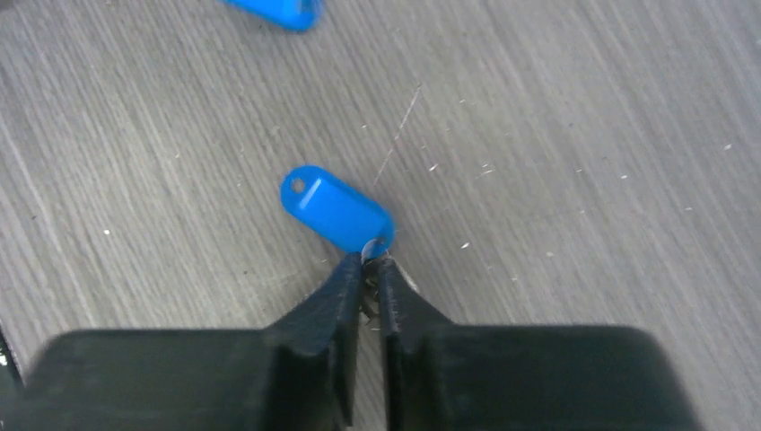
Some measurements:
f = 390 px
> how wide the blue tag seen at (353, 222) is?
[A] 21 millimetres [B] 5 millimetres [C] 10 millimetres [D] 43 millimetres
[A] 21 millimetres
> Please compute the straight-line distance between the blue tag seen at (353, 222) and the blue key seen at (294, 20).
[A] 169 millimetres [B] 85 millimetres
[B] 85 millimetres
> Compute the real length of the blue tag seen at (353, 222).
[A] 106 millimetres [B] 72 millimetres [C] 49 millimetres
[C] 49 millimetres
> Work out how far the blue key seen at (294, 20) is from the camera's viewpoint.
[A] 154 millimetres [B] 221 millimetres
[A] 154 millimetres
